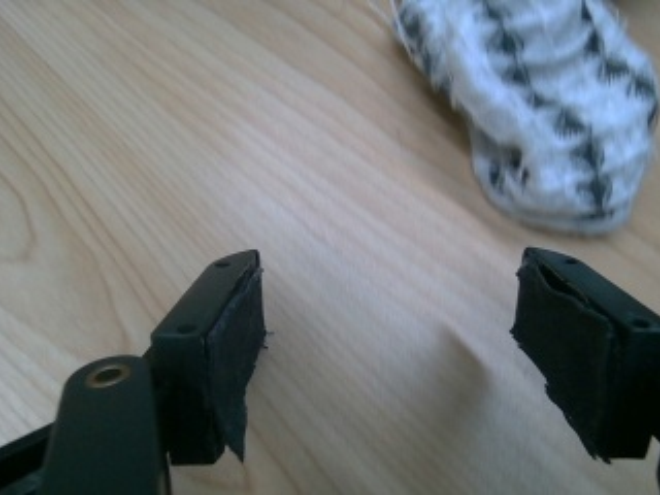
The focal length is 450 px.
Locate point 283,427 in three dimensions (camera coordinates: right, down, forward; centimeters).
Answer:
(-1.0, 4.1, 10.2)

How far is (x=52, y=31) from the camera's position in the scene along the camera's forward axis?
0.148 m

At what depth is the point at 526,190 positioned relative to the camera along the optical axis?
12.5 cm

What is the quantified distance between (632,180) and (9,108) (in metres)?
0.183

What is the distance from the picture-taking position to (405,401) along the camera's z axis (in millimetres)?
108

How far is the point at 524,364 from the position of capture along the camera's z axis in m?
0.116

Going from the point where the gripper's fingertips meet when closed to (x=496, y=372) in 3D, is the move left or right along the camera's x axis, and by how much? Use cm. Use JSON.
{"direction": "right", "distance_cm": 2.8}

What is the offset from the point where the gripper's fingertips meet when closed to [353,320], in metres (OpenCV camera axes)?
(-0.009, 0.010, 0.004)

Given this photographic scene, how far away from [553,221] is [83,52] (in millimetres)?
156

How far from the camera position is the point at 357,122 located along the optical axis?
14.6cm

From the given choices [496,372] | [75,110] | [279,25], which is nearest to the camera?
[496,372]

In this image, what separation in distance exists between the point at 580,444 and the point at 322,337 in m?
0.070

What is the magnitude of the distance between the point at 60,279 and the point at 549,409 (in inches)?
4.96

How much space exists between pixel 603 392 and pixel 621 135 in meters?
0.092

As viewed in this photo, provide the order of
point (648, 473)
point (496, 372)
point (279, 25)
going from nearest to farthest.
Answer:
point (648, 473) < point (496, 372) < point (279, 25)

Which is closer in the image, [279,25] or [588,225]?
[588,225]

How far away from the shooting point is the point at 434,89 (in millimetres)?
158

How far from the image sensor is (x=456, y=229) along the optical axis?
0.132 m

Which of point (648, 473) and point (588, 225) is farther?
point (588, 225)

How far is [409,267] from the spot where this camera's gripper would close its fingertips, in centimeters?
1.5

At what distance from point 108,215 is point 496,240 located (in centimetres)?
10.9

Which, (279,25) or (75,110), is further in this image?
(279,25)

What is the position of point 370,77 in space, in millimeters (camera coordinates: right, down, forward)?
(14, -60, 157)

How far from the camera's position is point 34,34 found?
146 mm

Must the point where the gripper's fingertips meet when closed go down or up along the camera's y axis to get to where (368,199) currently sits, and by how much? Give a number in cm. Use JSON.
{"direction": "up", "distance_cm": 2.3}

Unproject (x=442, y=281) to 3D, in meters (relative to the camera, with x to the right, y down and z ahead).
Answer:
(0.032, 0.010, 0.124)

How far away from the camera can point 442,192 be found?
0.452ft
